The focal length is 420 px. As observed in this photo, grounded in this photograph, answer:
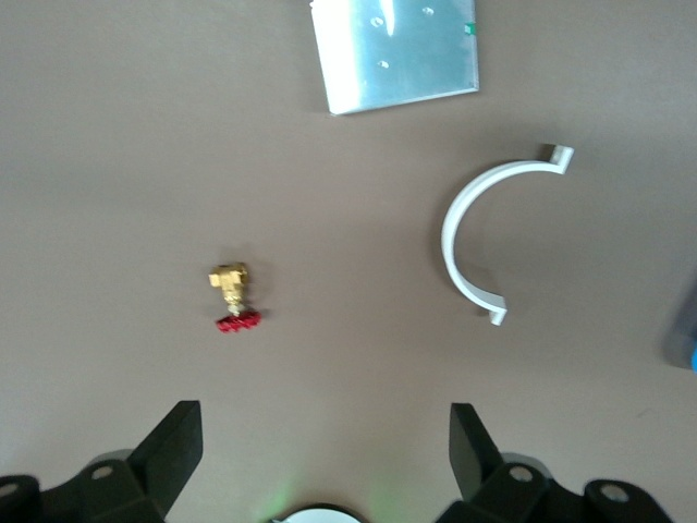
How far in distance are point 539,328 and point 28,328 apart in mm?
640

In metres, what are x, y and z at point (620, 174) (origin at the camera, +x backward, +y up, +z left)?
(-0.426, 0.093, -0.273)

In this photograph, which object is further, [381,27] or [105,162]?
[105,162]

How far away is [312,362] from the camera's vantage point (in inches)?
21.18

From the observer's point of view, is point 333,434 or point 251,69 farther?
point 333,434

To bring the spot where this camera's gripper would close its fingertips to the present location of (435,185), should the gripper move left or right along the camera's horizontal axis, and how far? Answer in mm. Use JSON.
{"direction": "right", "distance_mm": 97}

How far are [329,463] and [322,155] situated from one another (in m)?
0.436

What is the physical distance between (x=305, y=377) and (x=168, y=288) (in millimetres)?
204

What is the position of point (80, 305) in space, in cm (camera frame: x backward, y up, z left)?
(-52.1, -4.9, 33.8)

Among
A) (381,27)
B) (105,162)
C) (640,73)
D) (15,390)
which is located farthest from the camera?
(15,390)

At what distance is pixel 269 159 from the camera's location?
43.8 centimetres

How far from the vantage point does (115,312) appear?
0.522m

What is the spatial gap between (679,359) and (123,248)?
2.219ft

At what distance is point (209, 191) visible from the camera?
455mm

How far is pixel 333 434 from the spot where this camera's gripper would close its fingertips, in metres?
0.454

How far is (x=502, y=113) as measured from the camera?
40.9 centimetres

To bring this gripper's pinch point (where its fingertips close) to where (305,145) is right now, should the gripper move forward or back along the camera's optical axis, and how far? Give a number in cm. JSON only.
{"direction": "forward", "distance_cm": 26.6}

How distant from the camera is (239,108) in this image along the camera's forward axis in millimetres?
419

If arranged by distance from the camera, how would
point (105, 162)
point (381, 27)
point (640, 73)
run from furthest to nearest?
point (105, 162) > point (640, 73) > point (381, 27)

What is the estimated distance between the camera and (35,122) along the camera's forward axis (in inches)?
17.07

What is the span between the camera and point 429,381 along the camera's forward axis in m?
0.541

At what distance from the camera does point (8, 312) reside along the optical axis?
52.8cm

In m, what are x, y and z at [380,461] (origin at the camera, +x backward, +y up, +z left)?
(-0.601, -0.279, -0.041)

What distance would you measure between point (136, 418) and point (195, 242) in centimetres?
29.5

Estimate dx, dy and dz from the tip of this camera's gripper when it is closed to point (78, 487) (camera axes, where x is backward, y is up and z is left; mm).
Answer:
(64, 9, 55)

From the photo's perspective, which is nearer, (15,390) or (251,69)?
(251,69)

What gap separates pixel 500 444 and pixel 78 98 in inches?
25.69
